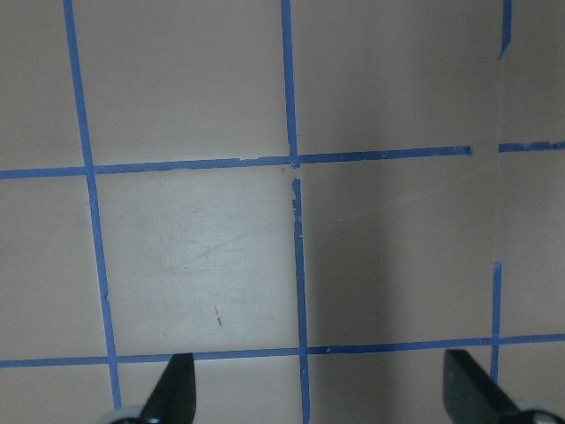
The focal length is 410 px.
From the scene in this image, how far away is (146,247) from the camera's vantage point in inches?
19.31

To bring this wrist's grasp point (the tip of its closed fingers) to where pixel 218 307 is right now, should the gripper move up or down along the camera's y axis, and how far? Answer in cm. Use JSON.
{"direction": "down", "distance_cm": 5.8}

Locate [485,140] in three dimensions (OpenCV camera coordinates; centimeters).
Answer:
(23.0, -8.3, 46.9)

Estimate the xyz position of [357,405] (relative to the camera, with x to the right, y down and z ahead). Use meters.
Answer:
(0.092, 0.245, 0.524)

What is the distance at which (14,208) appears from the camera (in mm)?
483

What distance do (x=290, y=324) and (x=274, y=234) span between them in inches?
4.54

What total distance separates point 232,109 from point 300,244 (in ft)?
0.576

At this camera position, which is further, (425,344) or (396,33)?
(425,344)

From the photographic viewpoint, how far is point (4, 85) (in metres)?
0.459

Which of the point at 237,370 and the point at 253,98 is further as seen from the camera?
the point at 237,370

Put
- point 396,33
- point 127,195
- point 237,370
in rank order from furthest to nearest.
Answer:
point 237,370 > point 127,195 > point 396,33

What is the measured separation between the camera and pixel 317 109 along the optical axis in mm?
464

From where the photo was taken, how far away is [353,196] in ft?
1.576

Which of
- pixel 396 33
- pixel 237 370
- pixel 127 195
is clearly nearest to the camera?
pixel 396 33

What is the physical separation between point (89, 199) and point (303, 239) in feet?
0.840

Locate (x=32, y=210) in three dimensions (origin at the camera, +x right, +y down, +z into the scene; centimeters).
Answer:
(-29.9, -0.4, 48.3)

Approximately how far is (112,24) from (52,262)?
0.286 meters

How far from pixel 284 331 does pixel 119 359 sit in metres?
0.211

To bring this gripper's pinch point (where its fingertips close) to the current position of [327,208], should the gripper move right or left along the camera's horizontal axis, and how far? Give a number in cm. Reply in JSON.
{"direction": "right", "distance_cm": 3.7}

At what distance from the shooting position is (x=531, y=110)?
0.464 m

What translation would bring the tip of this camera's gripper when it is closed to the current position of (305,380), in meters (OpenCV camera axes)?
(0.014, 0.153, 0.358)

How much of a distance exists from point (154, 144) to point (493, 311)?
454 millimetres

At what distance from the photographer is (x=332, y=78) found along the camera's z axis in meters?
0.459

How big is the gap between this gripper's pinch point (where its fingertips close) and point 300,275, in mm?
336

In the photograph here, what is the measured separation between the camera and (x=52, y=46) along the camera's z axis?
0.453m

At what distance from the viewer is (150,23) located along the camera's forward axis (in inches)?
17.67

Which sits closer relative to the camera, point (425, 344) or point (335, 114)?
point (335, 114)
